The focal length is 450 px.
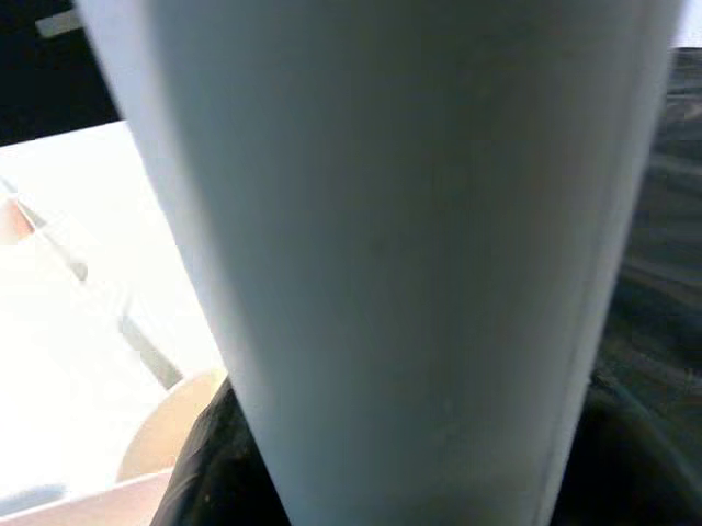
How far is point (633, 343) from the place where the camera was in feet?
0.656

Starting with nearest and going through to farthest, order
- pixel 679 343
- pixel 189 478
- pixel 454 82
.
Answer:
pixel 454 82, pixel 189 478, pixel 679 343

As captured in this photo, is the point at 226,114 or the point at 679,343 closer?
the point at 226,114

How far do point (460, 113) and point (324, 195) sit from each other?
0.047ft

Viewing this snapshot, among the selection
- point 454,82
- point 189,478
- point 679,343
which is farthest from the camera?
point 679,343

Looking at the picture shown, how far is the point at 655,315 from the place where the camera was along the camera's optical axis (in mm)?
215

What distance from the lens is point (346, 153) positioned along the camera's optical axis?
4.1 cm

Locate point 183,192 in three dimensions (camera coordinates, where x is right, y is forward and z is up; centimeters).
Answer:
(-1.8, 4.8, 0.7)

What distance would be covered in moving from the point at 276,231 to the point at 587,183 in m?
0.035

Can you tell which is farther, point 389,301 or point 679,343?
point 679,343

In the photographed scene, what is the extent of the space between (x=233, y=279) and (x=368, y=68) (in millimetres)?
27

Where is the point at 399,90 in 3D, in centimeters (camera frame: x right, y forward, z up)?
(0.4, 3.8, 1.4)

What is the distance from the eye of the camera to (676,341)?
0.200 meters

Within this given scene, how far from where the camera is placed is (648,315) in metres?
0.215

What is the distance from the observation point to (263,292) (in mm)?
50

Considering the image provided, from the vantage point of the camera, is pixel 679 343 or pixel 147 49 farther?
pixel 679 343

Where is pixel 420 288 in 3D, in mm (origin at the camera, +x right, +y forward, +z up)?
(7, 47, -3)

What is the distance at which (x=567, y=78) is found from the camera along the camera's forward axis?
41mm

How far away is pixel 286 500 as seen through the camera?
62 millimetres

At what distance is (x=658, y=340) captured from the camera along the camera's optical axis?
20.1cm

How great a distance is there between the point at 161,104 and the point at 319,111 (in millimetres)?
17

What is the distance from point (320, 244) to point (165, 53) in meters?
0.023

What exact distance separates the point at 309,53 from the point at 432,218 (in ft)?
0.061
